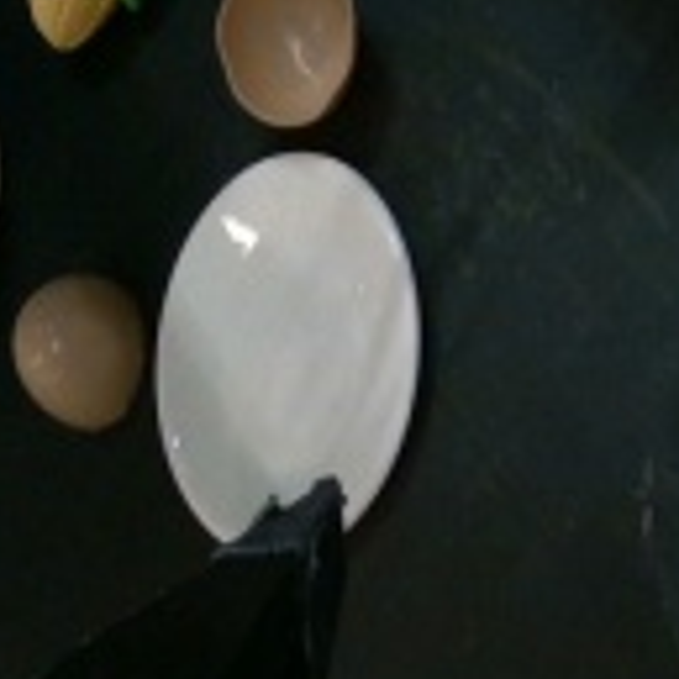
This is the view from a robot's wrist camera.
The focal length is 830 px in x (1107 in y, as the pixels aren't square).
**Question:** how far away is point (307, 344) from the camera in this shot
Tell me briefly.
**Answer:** Around 27.8 cm.

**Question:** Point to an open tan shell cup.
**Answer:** (286, 28)

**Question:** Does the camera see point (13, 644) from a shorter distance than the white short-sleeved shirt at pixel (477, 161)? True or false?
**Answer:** I can't tell, because I don't see any white short-sleeved shirt.

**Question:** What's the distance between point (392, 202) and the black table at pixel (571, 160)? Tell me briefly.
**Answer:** About 6.0 cm, straight-line.

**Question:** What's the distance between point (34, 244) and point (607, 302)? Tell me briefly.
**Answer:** Looks like 24.0 cm.

